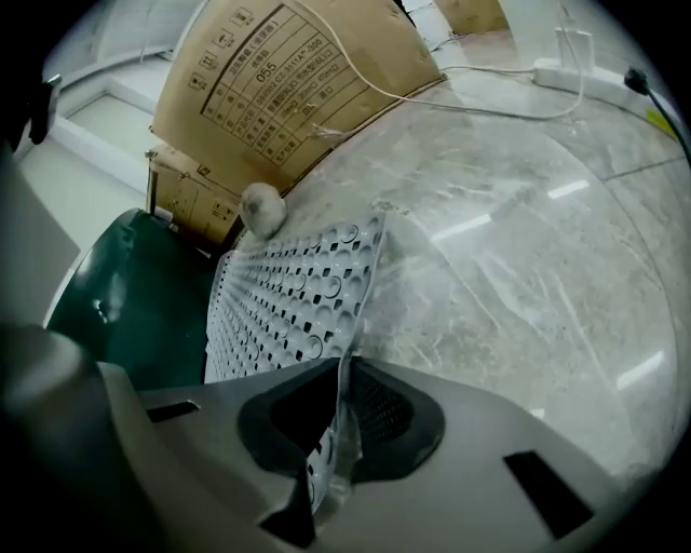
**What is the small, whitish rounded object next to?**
It is next to the cardboard boxes, by the far end of the grey mat.

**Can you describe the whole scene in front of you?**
My gripper is holding the edge of a pale grey plastic mat with holes and round bumps, above a shiny marble-patterned floor. Cardboard boxes with printed labels stand behind it, and a dark green object is to the left. A white cable runs across the floor to what looks like a white power strip at the upper right.

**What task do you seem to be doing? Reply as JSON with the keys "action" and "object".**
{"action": "gripping and moving", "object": "grey perforated mat"}

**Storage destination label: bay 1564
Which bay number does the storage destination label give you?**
The label gives bay 1564.

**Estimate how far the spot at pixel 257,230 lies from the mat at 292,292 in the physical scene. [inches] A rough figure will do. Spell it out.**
nine inches

